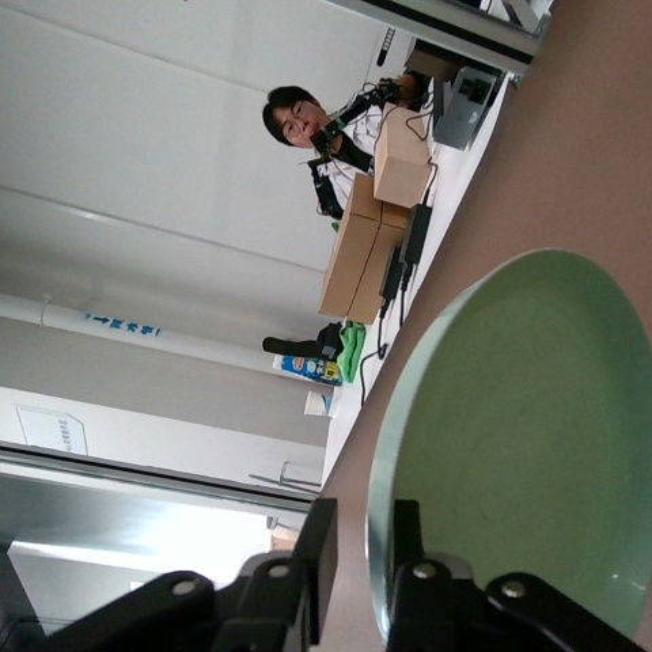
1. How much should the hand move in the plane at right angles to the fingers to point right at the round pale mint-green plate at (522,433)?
Move 5.9 centimeters right and 2.0 centimeters up to align with the round pale mint-green plate at (522,433).
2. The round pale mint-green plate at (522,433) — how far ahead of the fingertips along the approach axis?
3.9 centimeters ahead.
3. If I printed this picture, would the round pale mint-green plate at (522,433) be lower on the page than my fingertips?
No.
